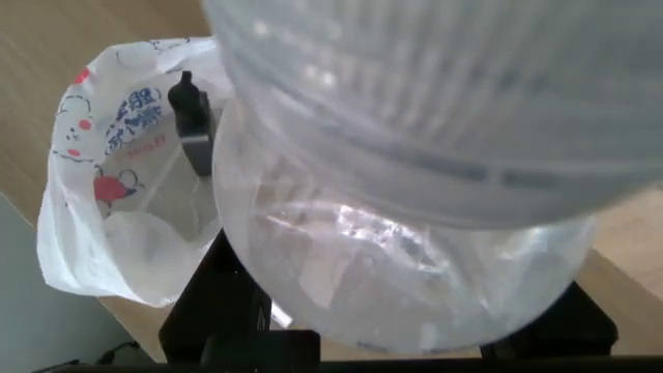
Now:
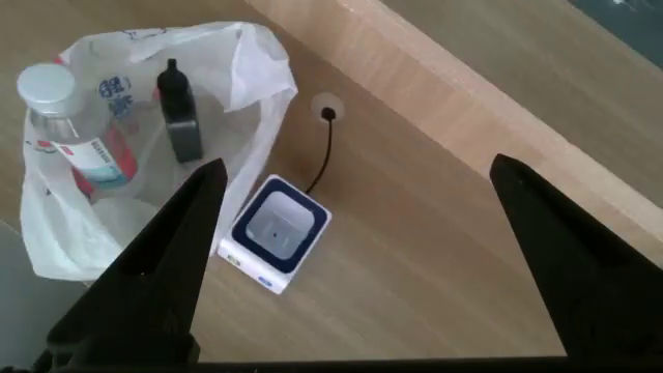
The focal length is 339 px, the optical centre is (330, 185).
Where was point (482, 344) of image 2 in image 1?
out of view
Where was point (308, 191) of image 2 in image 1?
hidden
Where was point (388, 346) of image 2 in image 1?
out of view
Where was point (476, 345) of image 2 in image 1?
out of view
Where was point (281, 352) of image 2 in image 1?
out of view
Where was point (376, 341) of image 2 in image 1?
out of view
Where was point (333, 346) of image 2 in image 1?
out of view
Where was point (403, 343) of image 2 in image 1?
out of view
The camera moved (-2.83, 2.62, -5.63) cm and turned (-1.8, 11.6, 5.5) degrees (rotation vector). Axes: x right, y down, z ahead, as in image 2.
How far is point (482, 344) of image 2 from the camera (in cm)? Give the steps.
In image 1: out of view, so can't triangulate
Depth by eye ≈ 48.9 cm
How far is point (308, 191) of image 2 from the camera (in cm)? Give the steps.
In image 1: hidden, so can't triangulate
Depth by eye ≈ 48.1 cm
